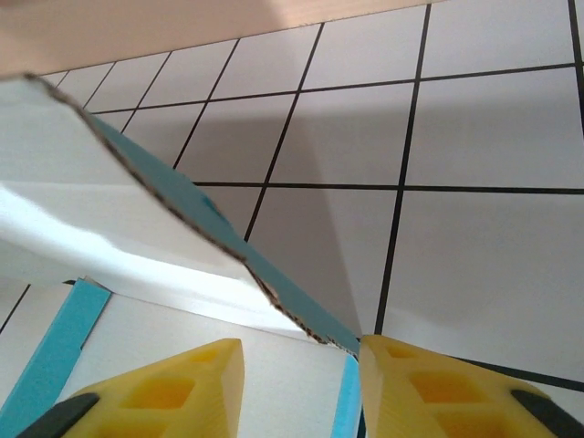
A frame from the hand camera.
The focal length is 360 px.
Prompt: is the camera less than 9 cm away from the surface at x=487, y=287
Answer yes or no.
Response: No

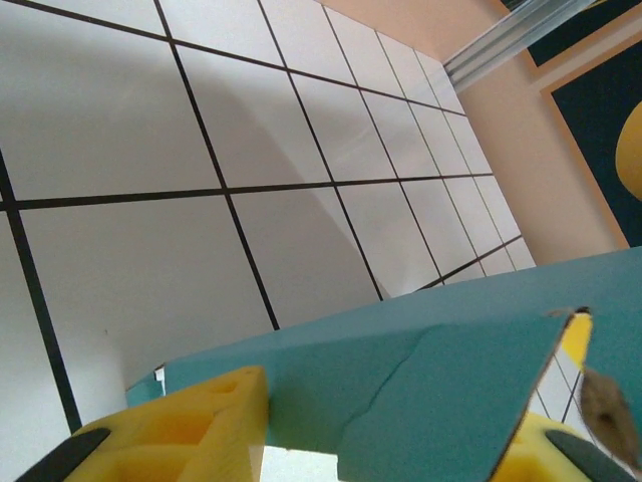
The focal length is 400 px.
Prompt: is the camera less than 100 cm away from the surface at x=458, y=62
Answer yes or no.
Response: Yes

